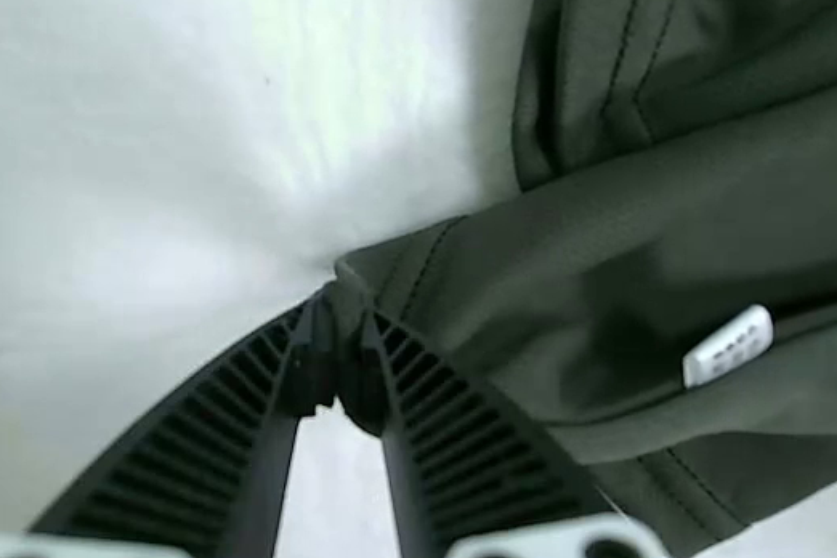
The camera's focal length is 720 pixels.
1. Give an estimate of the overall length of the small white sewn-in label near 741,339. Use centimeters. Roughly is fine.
2 centimeters
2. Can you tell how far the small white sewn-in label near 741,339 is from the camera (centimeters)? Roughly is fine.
14 centimeters
